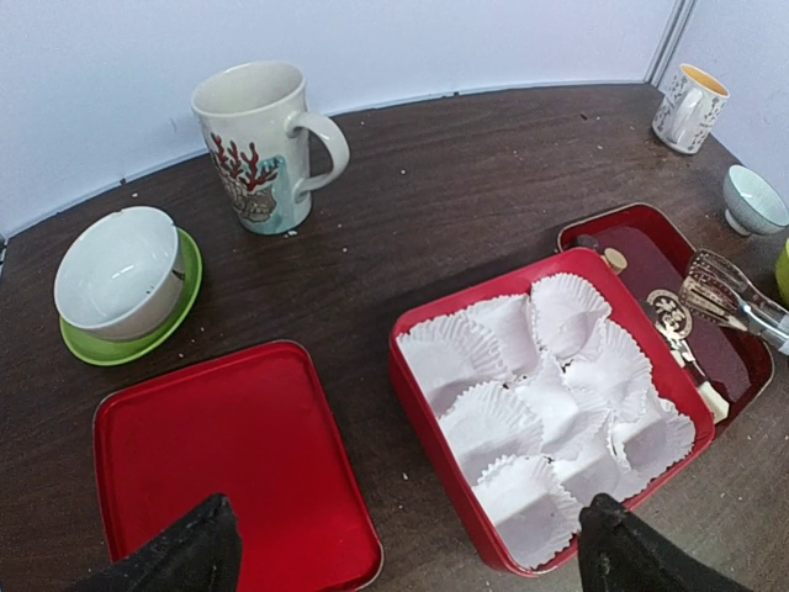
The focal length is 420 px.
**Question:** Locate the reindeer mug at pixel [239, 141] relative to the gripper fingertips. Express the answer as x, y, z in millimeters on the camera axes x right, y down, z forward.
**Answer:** (-122, -175, 177)

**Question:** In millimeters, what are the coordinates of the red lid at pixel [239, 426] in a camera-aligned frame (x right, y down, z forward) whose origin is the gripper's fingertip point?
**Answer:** (-120, 32, 182)

